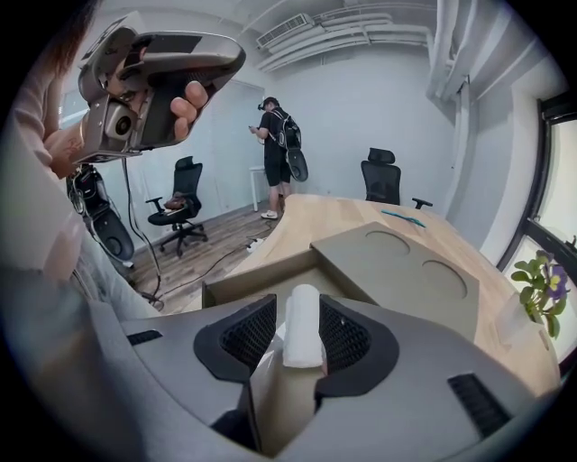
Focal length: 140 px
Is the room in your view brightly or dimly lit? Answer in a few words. Brightly lit
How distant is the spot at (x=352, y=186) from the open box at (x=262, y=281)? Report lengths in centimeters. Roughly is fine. 219 cm
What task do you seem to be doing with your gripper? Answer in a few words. Handling a white roll at a box
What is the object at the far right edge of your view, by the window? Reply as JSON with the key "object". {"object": "potted plant with a purple and yellow flower"}
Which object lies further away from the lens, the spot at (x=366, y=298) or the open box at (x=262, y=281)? the open box at (x=262, y=281)
